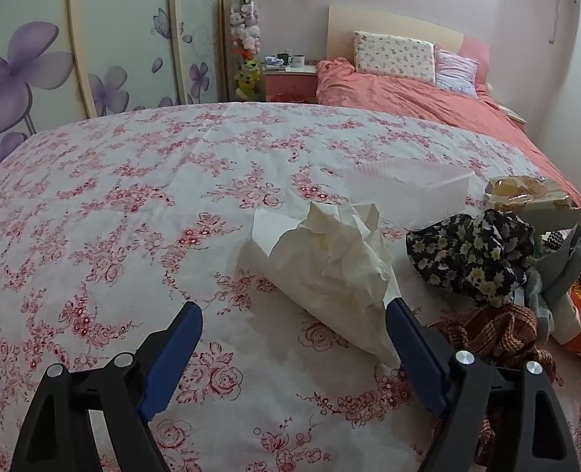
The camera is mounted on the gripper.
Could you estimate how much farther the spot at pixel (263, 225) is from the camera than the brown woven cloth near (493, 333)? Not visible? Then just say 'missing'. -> Roughly 0.093 meters.
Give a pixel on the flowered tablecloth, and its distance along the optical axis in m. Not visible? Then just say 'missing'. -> (121, 209), 0.219 meters
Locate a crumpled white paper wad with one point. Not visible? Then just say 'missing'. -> (332, 262)
